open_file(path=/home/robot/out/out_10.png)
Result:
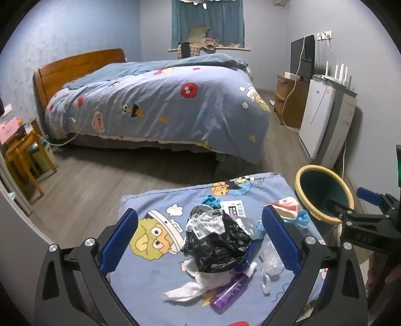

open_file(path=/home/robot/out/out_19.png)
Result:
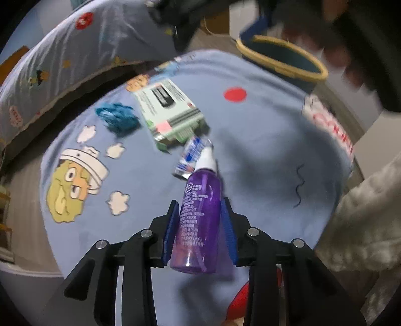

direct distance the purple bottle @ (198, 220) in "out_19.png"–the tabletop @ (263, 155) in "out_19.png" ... 4.8 in
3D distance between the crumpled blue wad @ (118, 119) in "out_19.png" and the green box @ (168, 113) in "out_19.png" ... 3.0 in
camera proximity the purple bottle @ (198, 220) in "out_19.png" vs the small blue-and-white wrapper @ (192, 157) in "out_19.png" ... the purple bottle
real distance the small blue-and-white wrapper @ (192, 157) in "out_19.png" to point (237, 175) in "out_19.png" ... 2.2 in
